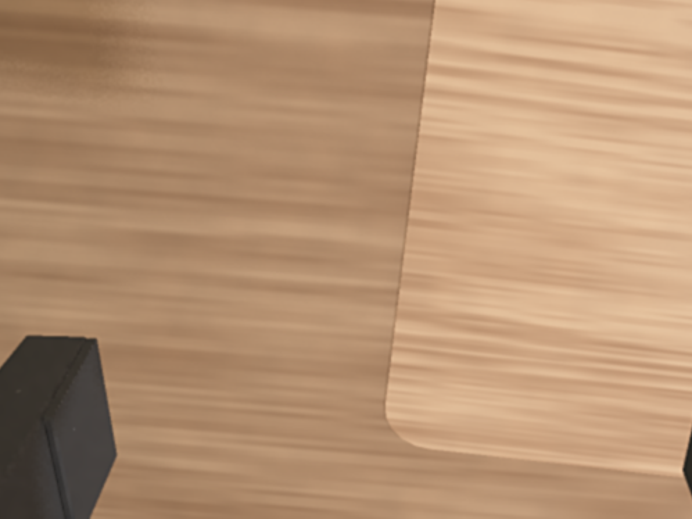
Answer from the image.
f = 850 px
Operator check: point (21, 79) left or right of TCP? left
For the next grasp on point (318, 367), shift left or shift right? left
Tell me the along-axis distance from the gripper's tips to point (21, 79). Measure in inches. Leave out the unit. 3.7
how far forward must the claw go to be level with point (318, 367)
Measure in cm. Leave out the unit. 9.1
